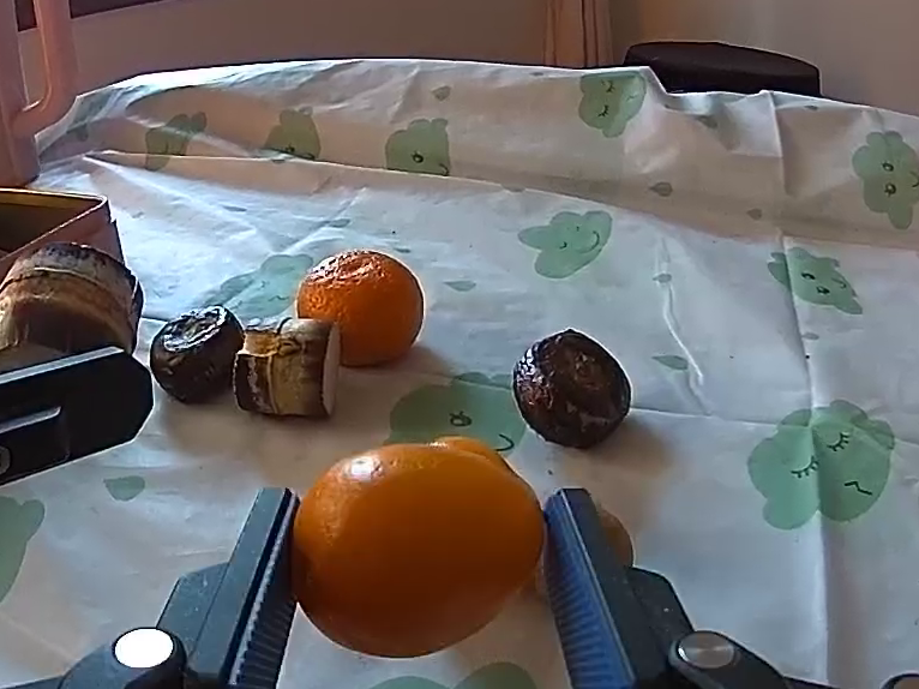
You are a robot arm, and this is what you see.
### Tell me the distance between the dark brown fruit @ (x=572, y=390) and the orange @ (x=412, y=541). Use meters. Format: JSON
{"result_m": 0.128}

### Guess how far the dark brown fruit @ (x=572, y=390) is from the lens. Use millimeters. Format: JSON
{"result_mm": 217}

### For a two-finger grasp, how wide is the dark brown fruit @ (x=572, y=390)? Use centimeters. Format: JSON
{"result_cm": 3.6}

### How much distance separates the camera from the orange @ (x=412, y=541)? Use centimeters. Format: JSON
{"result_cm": 9.8}

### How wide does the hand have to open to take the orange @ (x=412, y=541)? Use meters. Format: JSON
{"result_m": 0.037}

